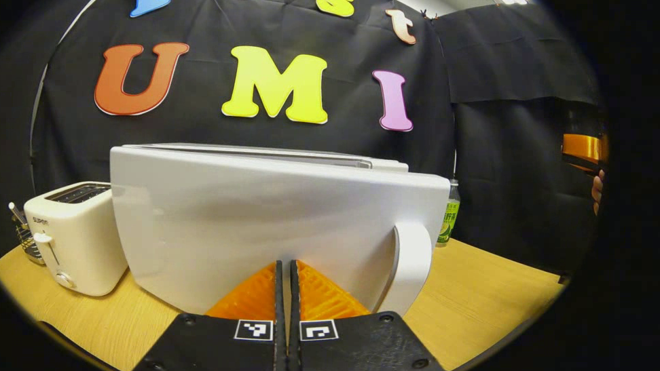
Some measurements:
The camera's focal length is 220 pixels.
If you stretched a string from pixel (153, 219) straight to pixel (320, 93), how long would it be?
0.676 m
Can you tell how far pixel (246, 224) is from the camera?
0.150 m
is pixel (172, 77) further away than 1 m from cam
Nope
Kindly provide the distance between pixel (172, 77) and pixel (421, 45).
1.182 m
Quick one: depth of pixel (421, 45)?
0.868 m
Which one's nearer, pixel (252, 197) or pixel (366, 147)?
Pixel (252, 197)
